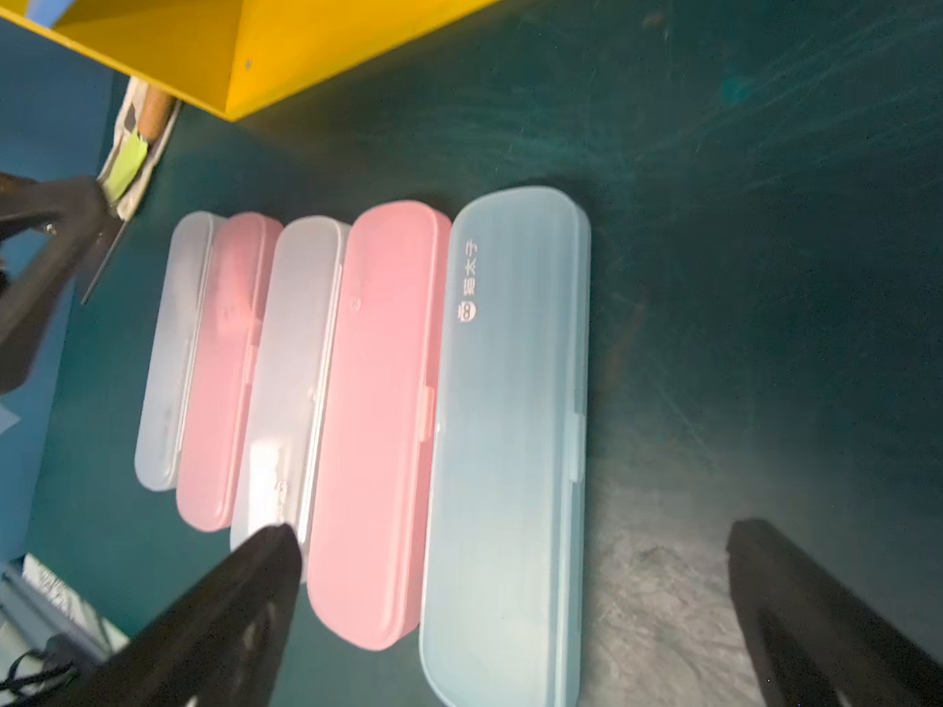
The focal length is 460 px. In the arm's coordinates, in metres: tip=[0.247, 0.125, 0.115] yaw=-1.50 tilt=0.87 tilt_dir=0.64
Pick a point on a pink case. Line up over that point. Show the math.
Pink case: pixel (377, 435)
Where the gripper would land: (664, 489)
Error right in the image ~ -0.148 m
Error up in the image ~ 0.016 m
Image right, in the arm's axes = (cos(yaw), sin(yaw)) = (cos(-1.50), sin(-1.50)) = (0.071, -0.997)
Image up, in the arm's axes = (-sin(yaw), cos(yaw)) = (0.997, 0.071)
Move = error right * image right + error up * image up = -0.148 * (0.071, -0.997) + 0.016 * (0.997, 0.071) = (0.005, 0.149) m
Goal = tip + move = (0.247, 0.125) + (0.005, 0.149) = (0.252, 0.274) m
Distance to move = sqrt(0.005**2 + 0.149**2) = 0.149 m
Lined up before moving (within 0.02 m)? 0.149 >= 0.02, so no
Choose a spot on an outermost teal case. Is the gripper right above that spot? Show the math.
Outermost teal case: pixel (505, 541)
Where the gripper would land: (664, 489)
Error right in the image ~ -0.066 m
Error up in the image ~ -0.024 m
Image right, in the arm's axes = (cos(yaw), sin(yaw)) = (cos(-1.50), sin(-1.50)) = (0.071, -0.997)
Image up, in the arm's axes = (-sin(yaw), cos(yaw)) = (0.997, 0.071)
Move = error right * image right + error up * image up = -0.066 * (0.071, -0.997) + (-0.024) * (0.997, 0.071) = (-0.029, 0.064) m
Goal = tip + move = (0.247, 0.125) + (-0.029, 0.064) = (0.218, 0.189) m
Distance to move = sqrt((-0.029)**2 + 0.064**2) = 0.070 m
Lined up (within 0.02 m)? 0.070 >= 0.02, so no
